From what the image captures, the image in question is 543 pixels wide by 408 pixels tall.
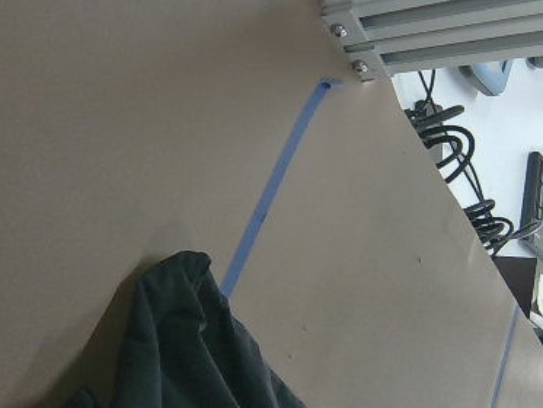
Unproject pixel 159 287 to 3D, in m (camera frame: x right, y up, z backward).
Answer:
(-0.054, -0.040, -0.328)

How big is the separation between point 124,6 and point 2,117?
8.3 cm

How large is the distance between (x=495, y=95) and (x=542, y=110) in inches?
10.17

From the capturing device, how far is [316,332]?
1.428 feet

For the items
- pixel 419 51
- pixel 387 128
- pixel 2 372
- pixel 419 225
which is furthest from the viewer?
pixel 419 225

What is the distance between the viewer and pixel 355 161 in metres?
0.468

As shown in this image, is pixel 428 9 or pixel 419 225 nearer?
pixel 428 9

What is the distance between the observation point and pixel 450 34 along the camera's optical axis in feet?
1.303

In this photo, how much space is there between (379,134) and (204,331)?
21.5cm

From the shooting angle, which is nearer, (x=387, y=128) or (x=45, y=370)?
(x=45, y=370)

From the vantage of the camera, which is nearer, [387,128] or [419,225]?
[387,128]

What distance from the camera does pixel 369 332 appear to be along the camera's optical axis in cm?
48.5

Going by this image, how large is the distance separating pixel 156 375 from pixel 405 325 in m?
0.260

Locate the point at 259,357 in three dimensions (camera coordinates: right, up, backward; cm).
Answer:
(-0.6, -8.4, -37.3)

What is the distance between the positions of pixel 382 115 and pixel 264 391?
0.224 metres

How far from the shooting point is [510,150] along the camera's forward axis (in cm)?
98.1

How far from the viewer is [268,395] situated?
373mm

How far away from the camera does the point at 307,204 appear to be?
42.7cm

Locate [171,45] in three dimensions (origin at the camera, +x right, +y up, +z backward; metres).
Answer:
(-0.050, 0.079, -0.336)

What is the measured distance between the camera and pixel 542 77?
1.090 metres

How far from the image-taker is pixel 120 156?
0.312m

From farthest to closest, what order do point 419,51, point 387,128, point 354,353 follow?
point 387,128
point 354,353
point 419,51

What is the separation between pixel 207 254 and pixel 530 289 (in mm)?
632
